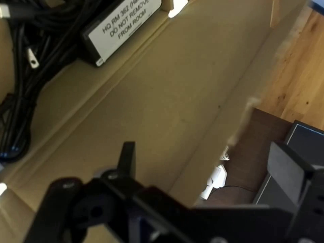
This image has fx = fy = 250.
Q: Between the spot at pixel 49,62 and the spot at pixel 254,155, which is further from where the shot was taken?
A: the spot at pixel 254,155
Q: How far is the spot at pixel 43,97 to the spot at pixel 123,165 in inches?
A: 5.9 in
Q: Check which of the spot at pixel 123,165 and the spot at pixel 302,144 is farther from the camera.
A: the spot at pixel 302,144
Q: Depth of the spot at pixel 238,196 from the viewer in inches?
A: 50.6 in
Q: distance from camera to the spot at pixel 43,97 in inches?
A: 9.2 in
